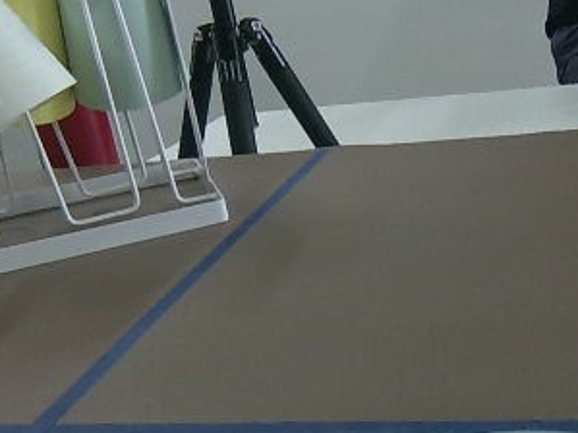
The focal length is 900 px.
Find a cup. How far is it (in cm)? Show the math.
Pixel: (115, 16)
Opposite edges: (67, 40), (167, 20)
Span in pixels = √((167 - 67)² + (40 - 20)²) = 102 px
Actual span ≈ 6.0 cm
Depth = focal length × actual span / span in pixels = 900 × 6.0 / 102 = 52.9 cm
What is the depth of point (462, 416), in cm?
31.7
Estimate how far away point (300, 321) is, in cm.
40.5
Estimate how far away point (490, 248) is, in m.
0.46
